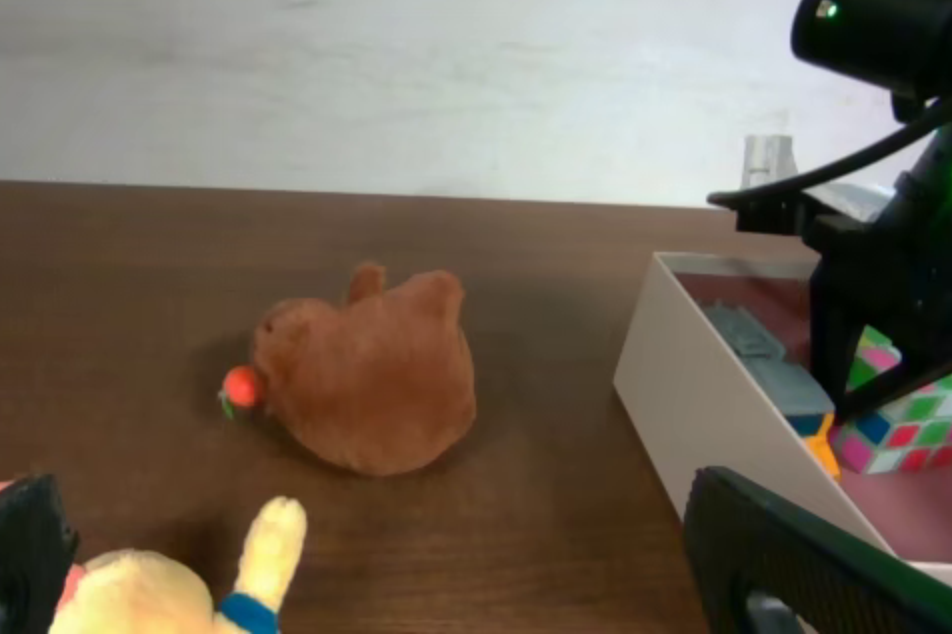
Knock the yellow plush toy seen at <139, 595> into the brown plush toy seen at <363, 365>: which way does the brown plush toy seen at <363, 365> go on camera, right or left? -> right
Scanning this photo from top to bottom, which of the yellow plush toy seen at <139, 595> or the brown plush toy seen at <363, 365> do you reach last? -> the yellow plush toy
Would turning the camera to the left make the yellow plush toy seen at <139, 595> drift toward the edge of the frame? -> no
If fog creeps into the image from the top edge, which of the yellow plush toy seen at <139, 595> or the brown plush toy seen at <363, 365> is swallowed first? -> the brown plush toy
